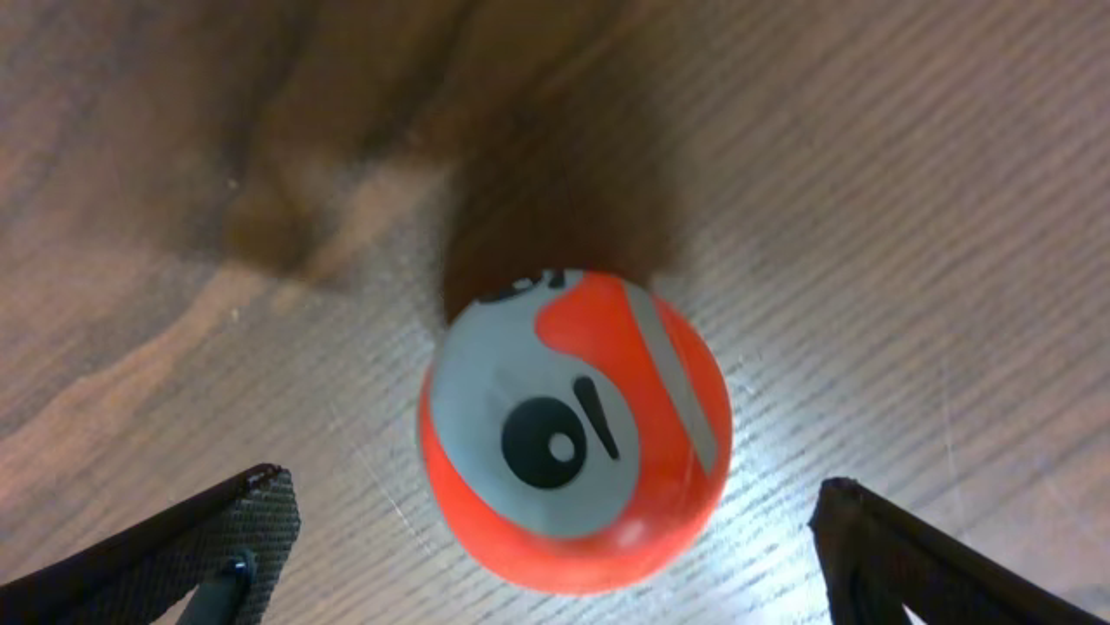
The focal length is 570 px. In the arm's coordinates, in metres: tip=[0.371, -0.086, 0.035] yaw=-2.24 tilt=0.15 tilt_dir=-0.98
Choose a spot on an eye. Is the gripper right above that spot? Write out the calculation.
Eye: pixel (541, 431)
Going straight down, the gripper lands at: (548, 516)
Error right in the picture ≈ -0.001 m
Error up in the picture ≈ 0.020 m
Picture right, in the arm's axes = (cos(yaw), sin(yaw)) = (cos(-2.24), sin(-2.24)) = (-0.620, -0.784)
Picture up, in the arm's axes = (-sin(yaw), cos(yaw)) = (0.784, -0.620)
Move = error right × picture right + error up × picture up = -0.001 × (-0.620, -0.784) + 0.020 × (0.784, -0.620) = (0.016, -0.012) m
New position = tip + move = (0.371, -0.086) + (0.016, -0.012) = (0.387, -0.098) m
Distance to move = √(0.016² + (-0.012)²) = 0.02000 m
Lined up (within 0.02 m)? 0.02000 ≥ 0.02, so no
